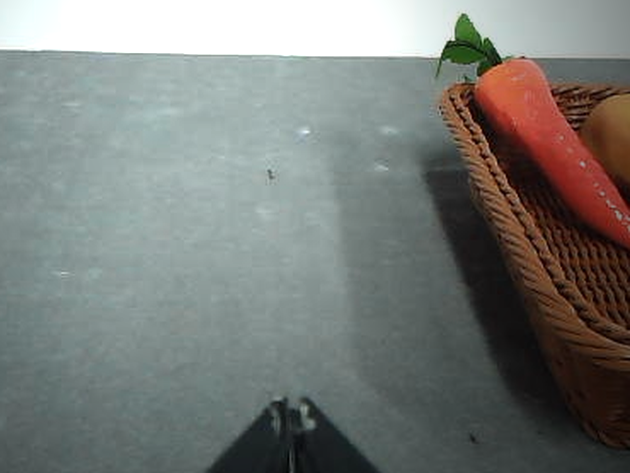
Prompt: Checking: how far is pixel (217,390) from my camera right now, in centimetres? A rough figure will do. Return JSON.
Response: {"estimate_cm": 32}

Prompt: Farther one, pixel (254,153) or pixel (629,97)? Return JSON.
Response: {"estimate": "pixel (254,153)"}

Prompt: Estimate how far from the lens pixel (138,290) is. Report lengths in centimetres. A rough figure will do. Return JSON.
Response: {"estimate_cm": 38}

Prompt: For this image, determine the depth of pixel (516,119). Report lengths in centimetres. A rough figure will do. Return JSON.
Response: {"estimate_cm": 44}

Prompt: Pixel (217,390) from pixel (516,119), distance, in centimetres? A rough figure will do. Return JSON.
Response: {"estimate_cm": 24}

